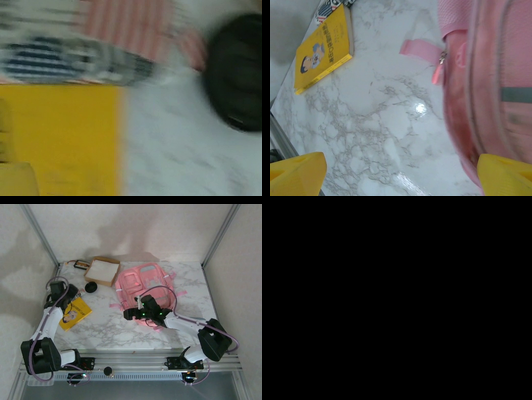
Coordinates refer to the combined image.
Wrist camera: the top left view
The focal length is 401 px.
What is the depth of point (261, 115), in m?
0.298
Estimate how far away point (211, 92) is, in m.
0.275
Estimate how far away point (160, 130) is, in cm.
27.0
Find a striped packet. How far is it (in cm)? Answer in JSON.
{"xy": [50, 28], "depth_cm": 20.6}
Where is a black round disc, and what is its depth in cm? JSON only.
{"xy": [251, 71], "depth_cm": 29.9}
